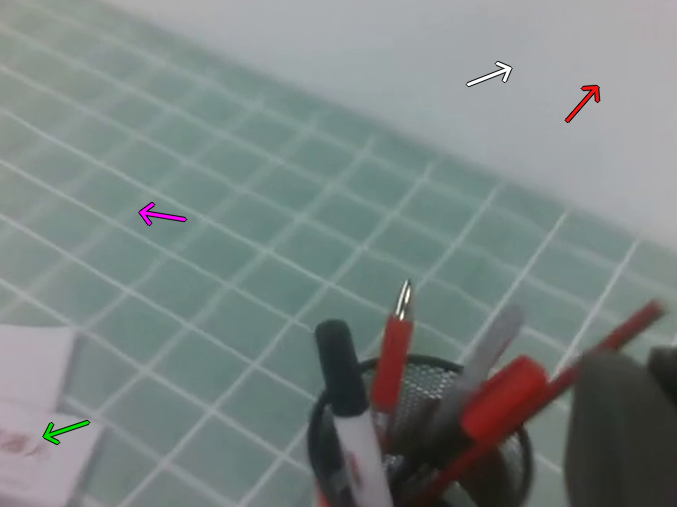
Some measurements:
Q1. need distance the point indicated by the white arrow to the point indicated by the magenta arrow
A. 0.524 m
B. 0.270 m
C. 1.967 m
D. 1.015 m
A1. B. 0.270 m

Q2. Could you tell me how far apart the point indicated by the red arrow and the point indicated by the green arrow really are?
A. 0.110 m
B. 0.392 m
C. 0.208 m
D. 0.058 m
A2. B. 0.392 m

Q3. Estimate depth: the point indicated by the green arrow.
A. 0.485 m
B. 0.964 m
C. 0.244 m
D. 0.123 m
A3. A. 0.485 m

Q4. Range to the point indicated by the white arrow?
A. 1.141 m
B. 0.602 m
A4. B. 0.602 m

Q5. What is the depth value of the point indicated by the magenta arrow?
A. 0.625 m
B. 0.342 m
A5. A. 0.625 m

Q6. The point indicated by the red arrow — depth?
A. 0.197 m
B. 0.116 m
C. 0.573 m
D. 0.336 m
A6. C. 0.573 m

